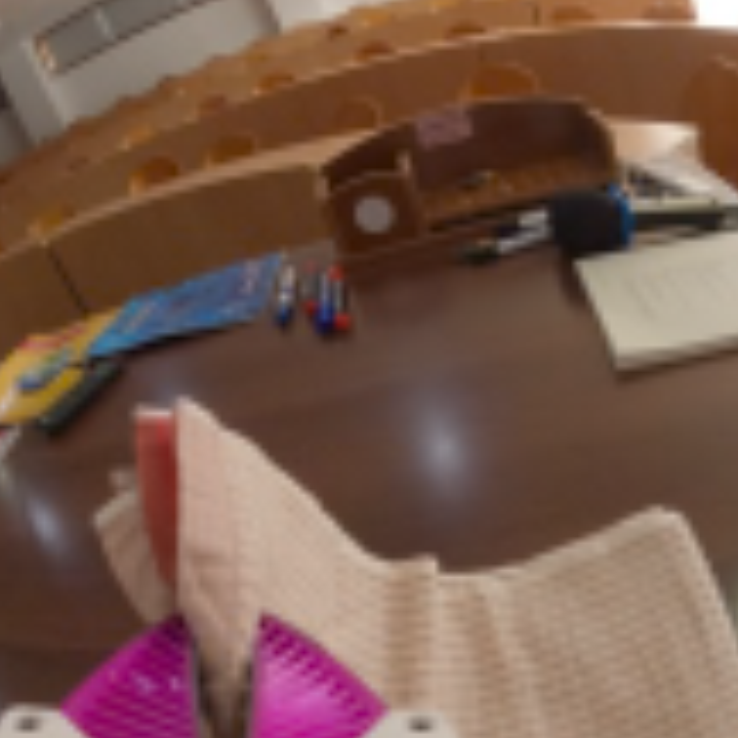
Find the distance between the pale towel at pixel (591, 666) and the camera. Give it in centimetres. It's 26.5 cm away.
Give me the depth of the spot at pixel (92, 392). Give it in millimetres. Somewhere near 698 mm.
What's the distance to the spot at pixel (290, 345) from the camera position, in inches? Around 26.1 in.
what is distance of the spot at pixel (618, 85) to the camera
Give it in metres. That's 2.281 m.
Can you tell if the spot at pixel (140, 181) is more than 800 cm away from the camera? no
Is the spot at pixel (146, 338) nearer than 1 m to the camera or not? yes
